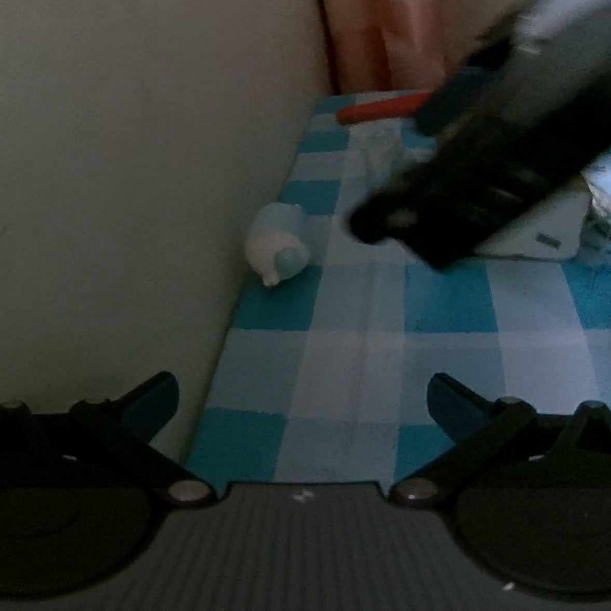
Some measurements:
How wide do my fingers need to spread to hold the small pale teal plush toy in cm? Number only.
3.7
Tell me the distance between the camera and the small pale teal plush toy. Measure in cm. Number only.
23.2
